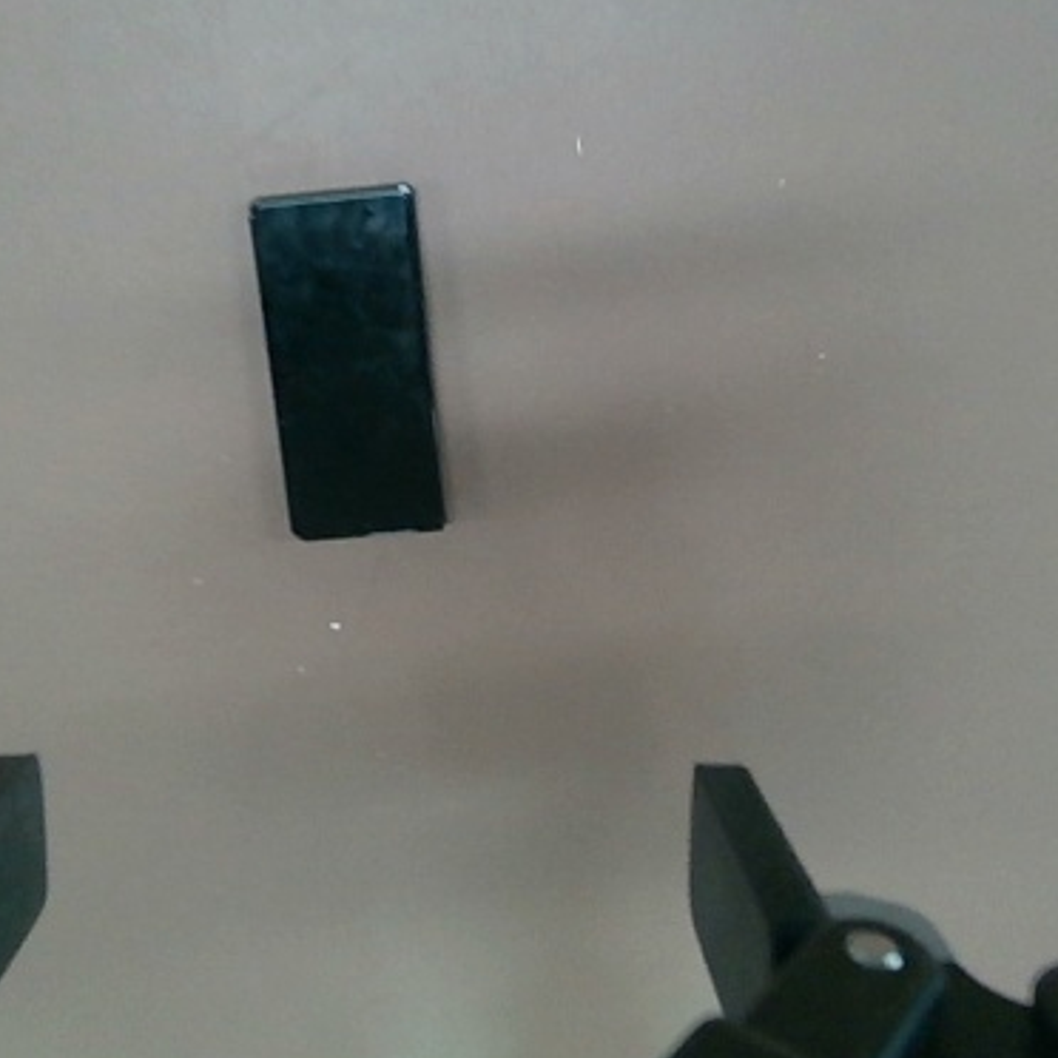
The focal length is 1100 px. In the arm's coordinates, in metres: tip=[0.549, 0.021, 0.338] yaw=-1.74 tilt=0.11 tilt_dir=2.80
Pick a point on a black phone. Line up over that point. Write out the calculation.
Black phone: at (339, 268)
Where the gripper would land: (432, 356)
Error right in the picture ≈ -0.039 m
Error up in the picture ≈ 0.040 m
Picture right, in the arm's axes = (cos(yaw), sin(yaw)) = (cos(-1.74), sin(-1.74)) = (-0.168, -0.986)
Picture up, in the arm's axes = (-sin(yaw), cos(yaw)) = (0.986, -0.168)
Move = error right · picture right + error up · picture up = -0.039 · (-0.168, -0.986) + 0.040 · (0.986, -0.168) = (0.046, 0.032) m
Target = tip + move = (0.549, 0.021) + (0.046, 0.032) = (0.595, 0.053) m
Length of the move = √(0.046² + 0.032²) = 0.056 m
Lined up before the move (within 0.02 m)? 0.056 ≥ 0.02, so no
